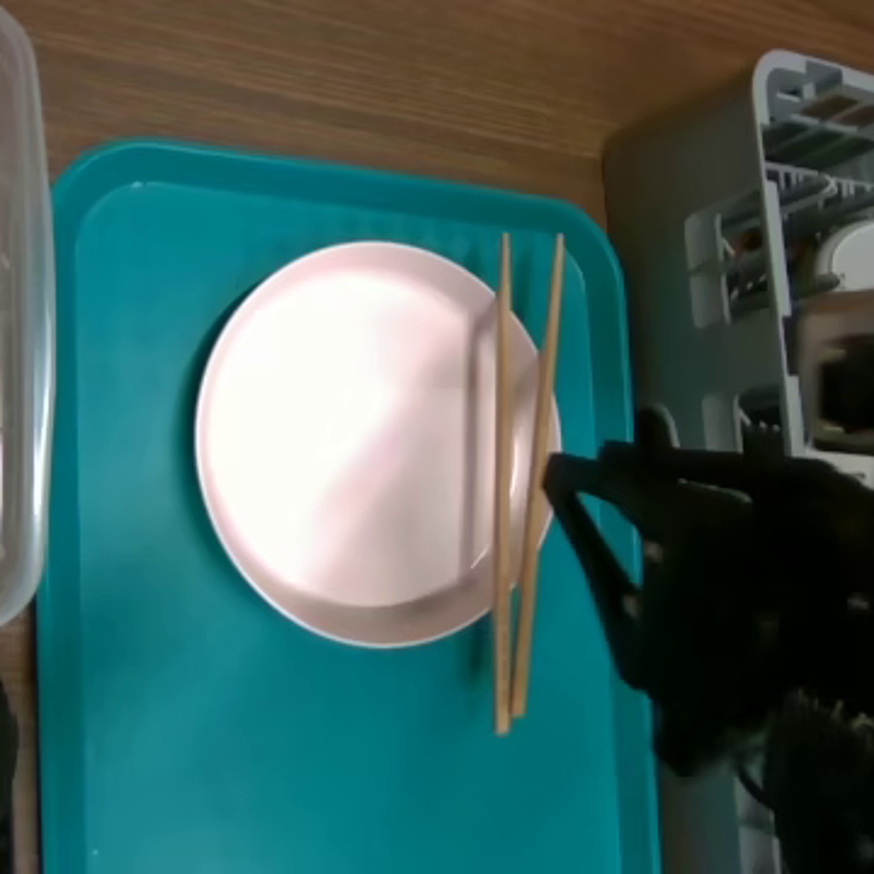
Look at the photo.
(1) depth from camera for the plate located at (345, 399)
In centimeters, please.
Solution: 37.4 cm.
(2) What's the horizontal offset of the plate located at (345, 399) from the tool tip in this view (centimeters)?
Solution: Left by 2.2 cm.
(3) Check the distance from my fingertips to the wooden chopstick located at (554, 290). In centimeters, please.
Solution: 33.8 cm.
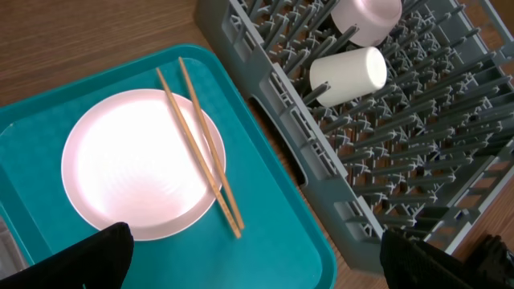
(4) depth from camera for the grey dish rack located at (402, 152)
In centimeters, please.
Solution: 43.3 cm.
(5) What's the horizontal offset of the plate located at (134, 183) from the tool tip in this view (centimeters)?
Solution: Left by 15.3 cm.
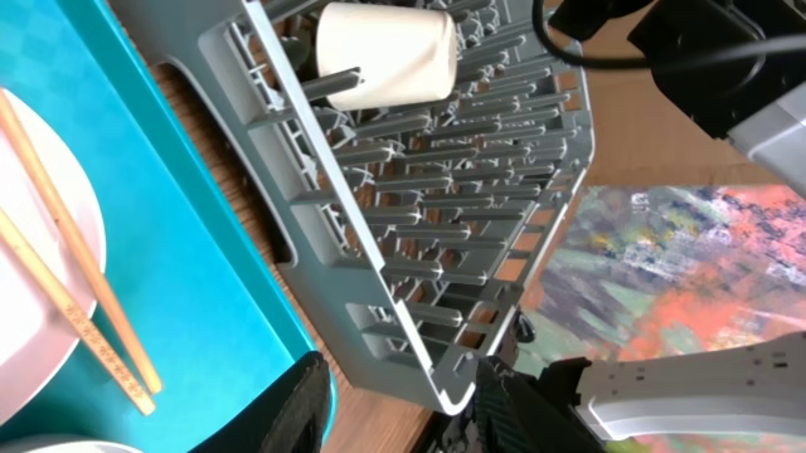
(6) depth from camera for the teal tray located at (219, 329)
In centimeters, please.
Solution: 27.9 cm.
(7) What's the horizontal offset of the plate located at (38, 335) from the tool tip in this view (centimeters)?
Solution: Left by 17.6 cm.
